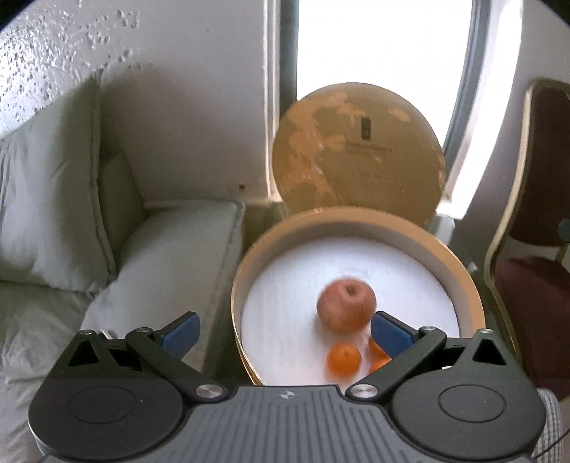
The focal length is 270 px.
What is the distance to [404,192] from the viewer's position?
1.584 feet

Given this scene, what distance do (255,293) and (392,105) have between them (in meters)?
0.456

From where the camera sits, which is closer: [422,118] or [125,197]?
[422,118]

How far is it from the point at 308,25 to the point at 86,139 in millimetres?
526

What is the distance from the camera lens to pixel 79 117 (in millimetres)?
341

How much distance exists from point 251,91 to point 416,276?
1.543ft

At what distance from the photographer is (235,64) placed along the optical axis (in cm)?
41.9

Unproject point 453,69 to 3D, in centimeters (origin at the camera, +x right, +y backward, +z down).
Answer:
(39.9, -44.2, -44.1)

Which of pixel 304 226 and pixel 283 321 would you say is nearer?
pixel 283 321

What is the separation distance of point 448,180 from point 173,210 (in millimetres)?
721

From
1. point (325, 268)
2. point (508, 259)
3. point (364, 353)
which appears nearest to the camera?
point (364, 353)

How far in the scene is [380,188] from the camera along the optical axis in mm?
484

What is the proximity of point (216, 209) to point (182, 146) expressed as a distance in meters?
0.180

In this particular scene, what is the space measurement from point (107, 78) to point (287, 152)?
0.471 metres

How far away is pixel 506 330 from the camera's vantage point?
0.400m

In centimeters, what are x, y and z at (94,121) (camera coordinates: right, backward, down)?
(-39.3, -38.2, -26.1)

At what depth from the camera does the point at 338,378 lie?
0.309 metres

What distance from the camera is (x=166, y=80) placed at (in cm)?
43.3

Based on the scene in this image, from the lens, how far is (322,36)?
452mm

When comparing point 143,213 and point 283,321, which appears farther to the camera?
point 143,213

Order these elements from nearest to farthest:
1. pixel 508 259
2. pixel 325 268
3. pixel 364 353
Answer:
1. pixel 364 353
2. pixel 325 268
3. pixel 508 259

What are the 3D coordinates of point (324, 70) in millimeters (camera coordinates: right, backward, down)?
(82, -512, -419)

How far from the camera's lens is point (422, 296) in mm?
398
